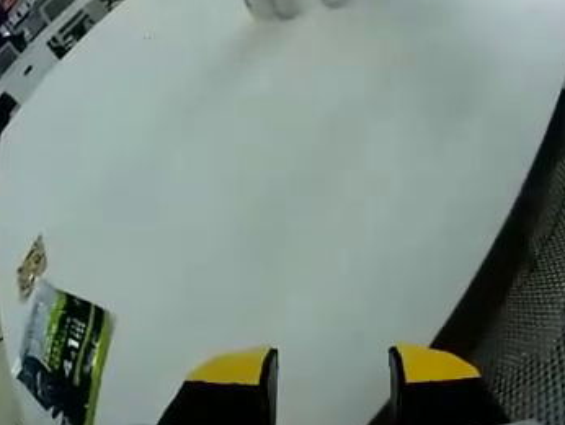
### depth from camera for the surface at column 44, row 131
I need it in metres. Answer in JSON.
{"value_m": 0.529}

### In terms of distance from the camera, does the green leaflet at pixel column 62, row 360 exceed the surface at column 539, row 44? Answer in JSON.
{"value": true}

### What distance is the surface at column 386, row 375 from the camera at, in metres? Answer in JSON.
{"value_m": 0.147}

